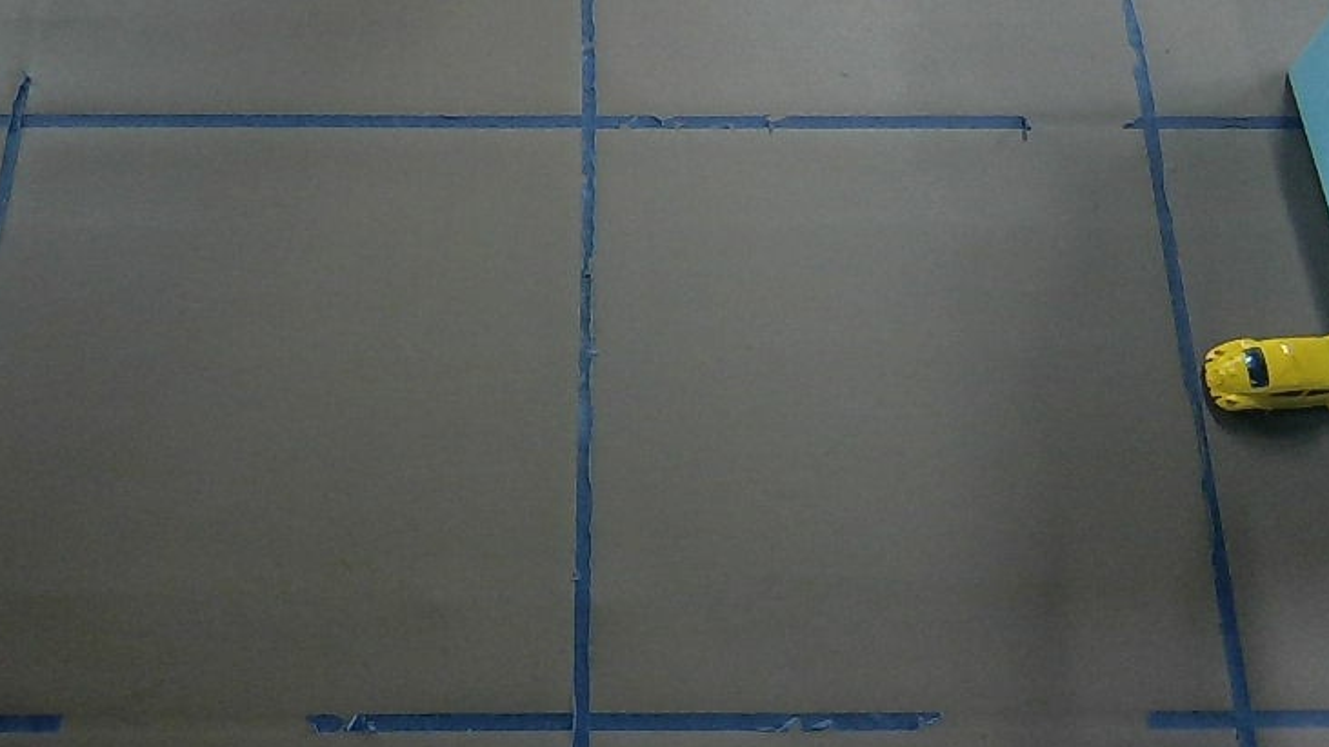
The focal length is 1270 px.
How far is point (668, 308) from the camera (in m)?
0.852
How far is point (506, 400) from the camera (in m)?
0.826
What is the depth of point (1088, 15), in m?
0.935
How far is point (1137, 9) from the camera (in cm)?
93.6
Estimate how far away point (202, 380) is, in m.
0.827
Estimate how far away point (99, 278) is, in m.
0.853
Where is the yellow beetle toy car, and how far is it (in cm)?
(1324, 369), 79.8 cm
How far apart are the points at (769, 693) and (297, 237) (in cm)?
42.7
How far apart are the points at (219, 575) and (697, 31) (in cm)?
49.4
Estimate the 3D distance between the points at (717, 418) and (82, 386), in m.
0.412
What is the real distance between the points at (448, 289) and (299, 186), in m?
0.132
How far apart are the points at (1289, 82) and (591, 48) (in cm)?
49.8
